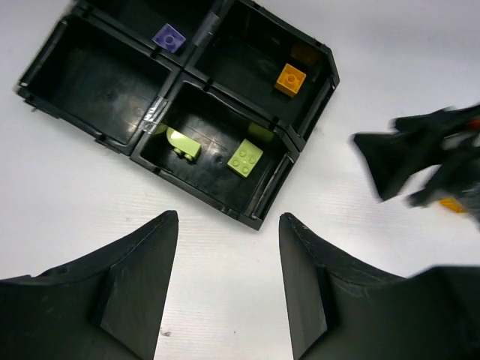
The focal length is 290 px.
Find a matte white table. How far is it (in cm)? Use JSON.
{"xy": [91, 203], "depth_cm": 39.4}
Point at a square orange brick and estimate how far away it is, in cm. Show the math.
Location: (290, 79)
Edges: (283, 92), (297, 69)
Size in pixels = sqrt((297 - 283)**2 + (92 - 69)**2) = 27 px
Actual size ~ 3.7 cm
Distance from the camera = focal length * actual size / size in pixels = 290 * 3.7 / 27 = 39.7 cm
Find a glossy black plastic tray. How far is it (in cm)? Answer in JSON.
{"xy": [226, 209], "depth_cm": 33.6}
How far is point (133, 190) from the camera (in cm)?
40.1
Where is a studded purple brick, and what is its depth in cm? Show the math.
Location: (170, 36)
Edges: (159, 30), (178, 47)
Size in pixels = sqrt((178 - 159)**2 + (47 - 30)**2) = 25 px
Actual size ~ 3.4 cm
Distance from the camera = focal length * actual size / size in pixels = 290 * 3.4 / 25 = 39.4 cm
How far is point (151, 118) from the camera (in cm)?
33.1
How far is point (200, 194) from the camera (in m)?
0.33
